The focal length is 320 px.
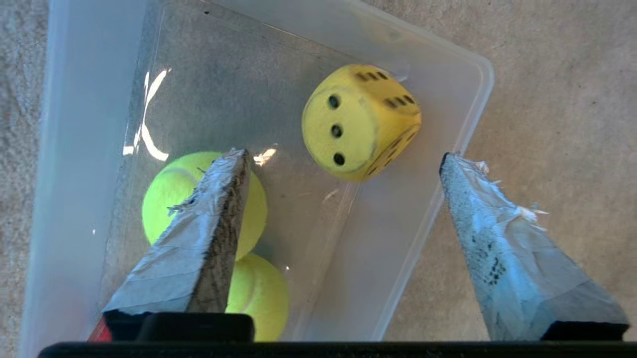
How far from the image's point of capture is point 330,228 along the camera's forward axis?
25.7cm

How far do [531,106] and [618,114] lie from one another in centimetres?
12.1

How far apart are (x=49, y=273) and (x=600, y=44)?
18.56 inches

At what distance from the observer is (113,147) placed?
0.194m

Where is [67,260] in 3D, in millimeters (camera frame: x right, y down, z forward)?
(-164, 52, 206)

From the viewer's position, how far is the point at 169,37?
0.612 ft

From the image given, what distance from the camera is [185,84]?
19.7 centimetres

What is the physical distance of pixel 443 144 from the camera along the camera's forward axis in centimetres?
26.7

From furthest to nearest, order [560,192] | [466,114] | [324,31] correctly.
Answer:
[560,192] → [466,114] → [324,31]

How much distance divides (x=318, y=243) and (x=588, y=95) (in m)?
0.291

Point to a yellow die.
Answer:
(361, 122)

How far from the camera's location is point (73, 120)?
0.185 meters

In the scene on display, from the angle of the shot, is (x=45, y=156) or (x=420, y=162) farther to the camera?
(x=420, y=162)

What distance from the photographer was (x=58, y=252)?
0.666ft

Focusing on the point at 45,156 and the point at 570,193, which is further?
the point at 570,193

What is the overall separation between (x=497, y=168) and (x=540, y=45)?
10.7 cm

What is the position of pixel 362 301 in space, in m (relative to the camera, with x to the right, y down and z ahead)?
(0.037, 0.109, 0.289)

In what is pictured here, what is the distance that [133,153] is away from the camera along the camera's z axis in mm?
199
